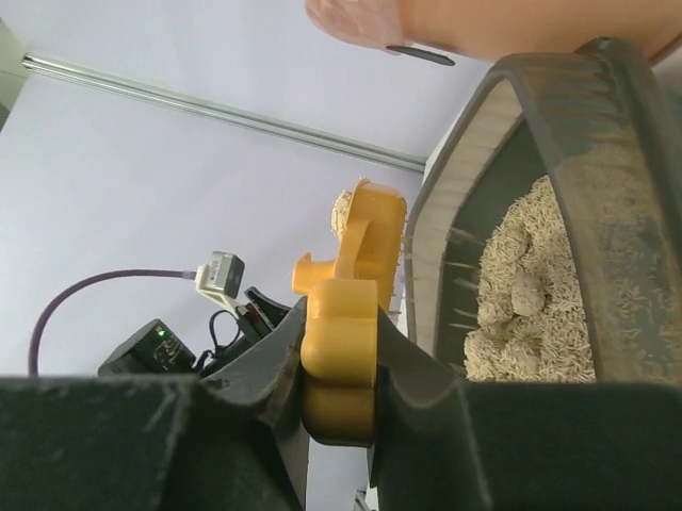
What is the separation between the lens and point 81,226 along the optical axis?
0.862m

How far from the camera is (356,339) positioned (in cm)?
9.9

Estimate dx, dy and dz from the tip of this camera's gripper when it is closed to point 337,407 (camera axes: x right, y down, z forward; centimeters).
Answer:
(0.0, 1.8, -5.1)

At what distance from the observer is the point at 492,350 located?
13.25 inches

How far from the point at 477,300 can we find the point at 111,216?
0.794 m

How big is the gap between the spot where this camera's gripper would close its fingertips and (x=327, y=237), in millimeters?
787

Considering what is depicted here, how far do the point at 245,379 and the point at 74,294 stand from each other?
915 mm

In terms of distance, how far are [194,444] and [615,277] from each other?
0.179m

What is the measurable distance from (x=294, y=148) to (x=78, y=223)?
0.493 meters

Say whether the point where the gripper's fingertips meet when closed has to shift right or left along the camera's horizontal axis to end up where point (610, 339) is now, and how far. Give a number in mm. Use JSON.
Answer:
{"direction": "right", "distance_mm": 101}

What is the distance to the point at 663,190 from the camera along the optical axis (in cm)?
17.2

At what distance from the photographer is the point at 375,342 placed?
0.328ft

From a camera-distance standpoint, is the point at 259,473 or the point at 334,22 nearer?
the point at 259,473

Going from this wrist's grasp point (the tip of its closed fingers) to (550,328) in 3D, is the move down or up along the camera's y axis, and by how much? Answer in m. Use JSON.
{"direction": "down", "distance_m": 0.033}

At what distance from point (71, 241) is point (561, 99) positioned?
0.930 m

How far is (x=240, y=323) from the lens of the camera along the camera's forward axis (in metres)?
0.384

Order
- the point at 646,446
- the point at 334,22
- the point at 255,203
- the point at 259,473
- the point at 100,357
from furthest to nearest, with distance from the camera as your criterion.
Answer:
the point at 255,203, the point at 100,357, the point at 334,22, the point at 259,473, the point at 646,446

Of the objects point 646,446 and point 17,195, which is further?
point 17,195

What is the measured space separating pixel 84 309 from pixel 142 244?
0.168m

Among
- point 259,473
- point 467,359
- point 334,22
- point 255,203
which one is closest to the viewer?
point 259,473

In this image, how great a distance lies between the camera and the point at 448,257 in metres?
0.446

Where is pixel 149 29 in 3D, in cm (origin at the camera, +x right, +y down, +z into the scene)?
(-36.5, -43.4, 77.7)

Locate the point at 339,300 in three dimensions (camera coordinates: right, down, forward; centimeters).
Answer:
(-0.1, 1.1, 10.4)

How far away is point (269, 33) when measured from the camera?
722mm

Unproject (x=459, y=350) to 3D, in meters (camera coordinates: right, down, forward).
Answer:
(0.112, 0.089, 0.397)

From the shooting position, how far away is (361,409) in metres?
0.098

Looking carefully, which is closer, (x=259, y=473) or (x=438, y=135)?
(x=259, y=473)
